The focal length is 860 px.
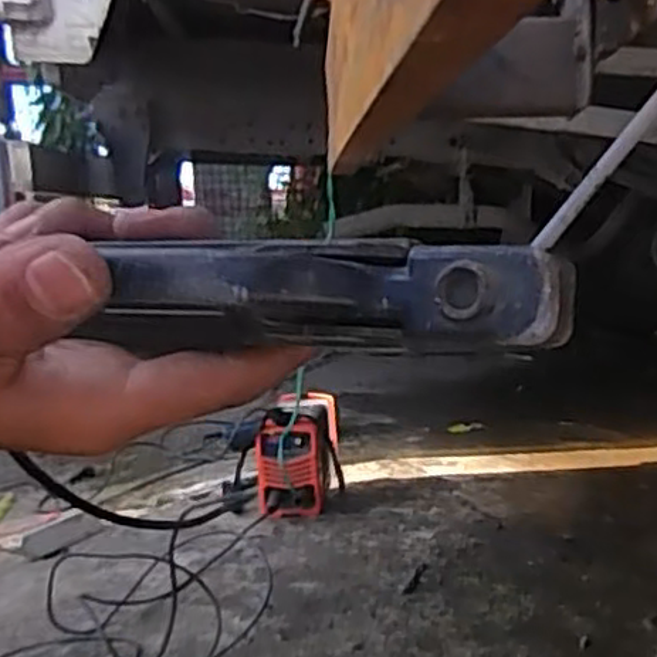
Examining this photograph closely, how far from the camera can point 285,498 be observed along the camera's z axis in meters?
1.479

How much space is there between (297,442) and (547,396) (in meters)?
0.756

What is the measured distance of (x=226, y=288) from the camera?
207mm

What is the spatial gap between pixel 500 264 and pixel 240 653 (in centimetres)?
90.2

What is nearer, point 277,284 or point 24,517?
point 277,284

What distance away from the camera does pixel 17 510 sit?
1858 mm

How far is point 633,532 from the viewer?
1231 millimetres

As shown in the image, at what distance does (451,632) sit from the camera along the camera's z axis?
0.994 m

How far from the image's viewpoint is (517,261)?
0.670ft

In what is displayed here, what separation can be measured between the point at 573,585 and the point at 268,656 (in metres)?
0.404

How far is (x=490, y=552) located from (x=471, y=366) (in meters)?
1.439

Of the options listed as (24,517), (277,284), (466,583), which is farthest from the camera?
(24,517)

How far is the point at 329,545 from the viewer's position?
1.284 metres

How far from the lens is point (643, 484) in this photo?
1.454m

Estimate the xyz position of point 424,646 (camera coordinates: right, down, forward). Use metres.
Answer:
(0.114, 0.374, 0.967)

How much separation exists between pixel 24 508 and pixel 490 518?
3.293 ft

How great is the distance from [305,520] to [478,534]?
0.289 metres

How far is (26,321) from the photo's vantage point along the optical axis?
211mm

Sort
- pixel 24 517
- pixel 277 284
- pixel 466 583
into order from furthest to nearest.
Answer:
1. pixel 24 517
2. pixel 466 583
3. pixel 277 284

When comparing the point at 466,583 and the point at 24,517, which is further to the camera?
the point at 24,517

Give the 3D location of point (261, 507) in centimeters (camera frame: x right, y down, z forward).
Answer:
(-10.4, 30.5, 145.3)

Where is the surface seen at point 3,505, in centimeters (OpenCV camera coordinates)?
(-66.4, 38.4, 191.4)
